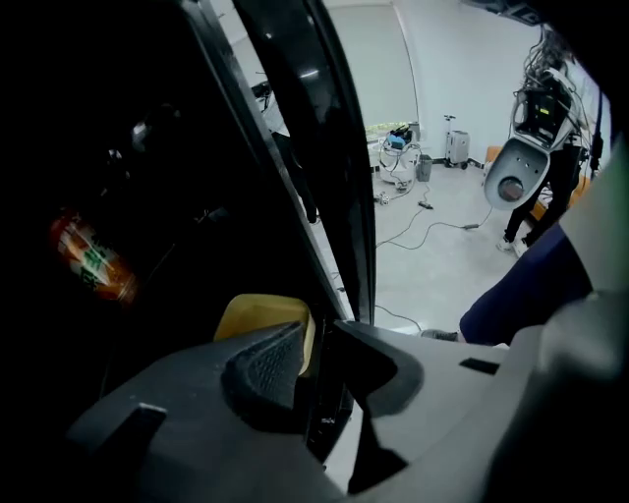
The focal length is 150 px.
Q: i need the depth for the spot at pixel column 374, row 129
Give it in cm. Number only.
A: 178.9
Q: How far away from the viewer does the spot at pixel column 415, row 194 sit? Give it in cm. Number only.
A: 140.7
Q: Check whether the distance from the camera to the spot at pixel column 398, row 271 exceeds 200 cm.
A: no
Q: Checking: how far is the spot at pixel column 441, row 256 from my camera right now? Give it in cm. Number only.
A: 87.2
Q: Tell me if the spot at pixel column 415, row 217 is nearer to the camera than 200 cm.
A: yes
